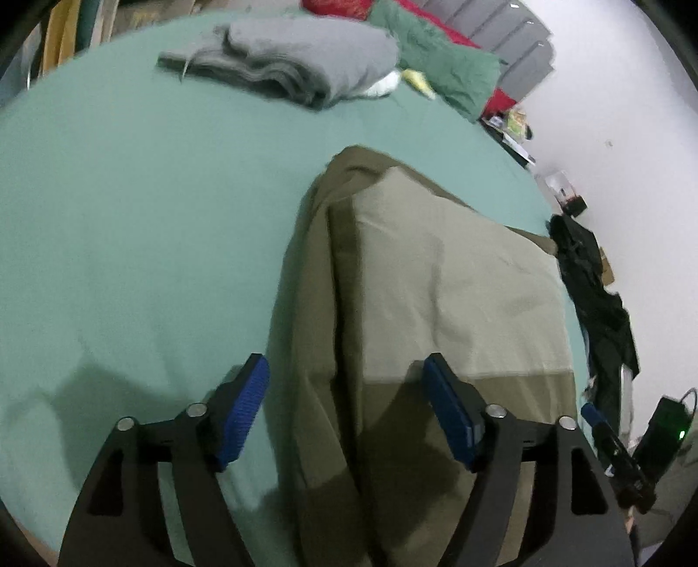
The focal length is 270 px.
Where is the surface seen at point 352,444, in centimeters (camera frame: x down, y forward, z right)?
(7.2, 10.6, 0.3)

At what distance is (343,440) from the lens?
4.23 inches

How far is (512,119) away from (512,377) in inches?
57.64

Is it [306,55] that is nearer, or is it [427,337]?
[427,337]

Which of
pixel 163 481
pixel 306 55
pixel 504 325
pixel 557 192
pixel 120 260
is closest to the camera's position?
pixel 163 481

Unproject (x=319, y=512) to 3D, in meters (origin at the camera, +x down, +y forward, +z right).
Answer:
(0.097, 0.084, -0.011)

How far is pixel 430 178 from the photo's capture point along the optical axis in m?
0.347

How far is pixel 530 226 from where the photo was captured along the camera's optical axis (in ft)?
1.835

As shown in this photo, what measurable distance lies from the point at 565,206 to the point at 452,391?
2.482m

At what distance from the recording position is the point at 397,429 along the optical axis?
0.343ft

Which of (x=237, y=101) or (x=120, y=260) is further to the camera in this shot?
(x=237, y=101)

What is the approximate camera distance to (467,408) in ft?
0.245

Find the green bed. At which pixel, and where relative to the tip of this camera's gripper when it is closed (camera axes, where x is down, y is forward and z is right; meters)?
[131, 227], offset (-0.071, -0.005, -0.133)

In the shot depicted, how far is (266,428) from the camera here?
0.122 meters

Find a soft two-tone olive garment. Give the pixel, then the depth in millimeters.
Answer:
[436,305], 137 millimeters

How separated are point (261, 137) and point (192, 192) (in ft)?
0.323

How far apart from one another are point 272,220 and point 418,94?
2.409 ft

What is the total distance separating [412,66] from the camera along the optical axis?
0.759m

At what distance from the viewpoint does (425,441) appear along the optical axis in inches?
4.02
